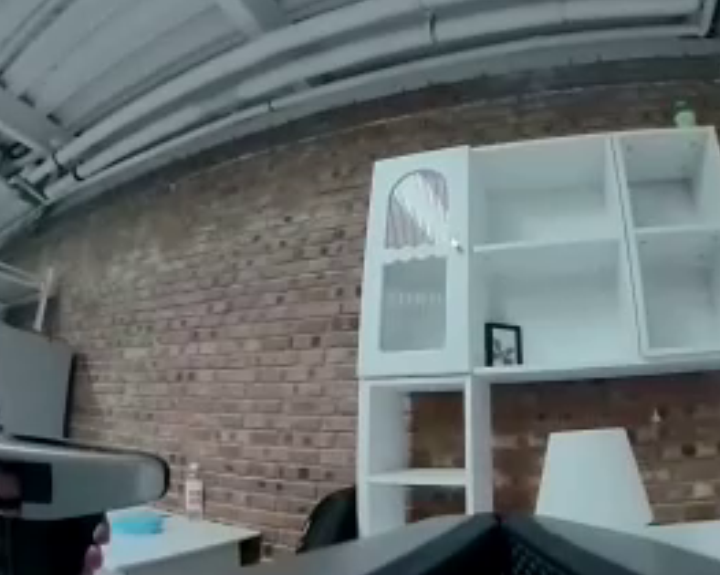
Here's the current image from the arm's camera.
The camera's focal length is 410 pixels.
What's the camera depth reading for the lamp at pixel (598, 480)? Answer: 0.56 m
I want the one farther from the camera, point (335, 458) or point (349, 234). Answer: Point (349, 234)
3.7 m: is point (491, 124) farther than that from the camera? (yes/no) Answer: No
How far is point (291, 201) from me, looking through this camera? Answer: 1.85 m
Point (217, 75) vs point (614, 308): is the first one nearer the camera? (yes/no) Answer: No
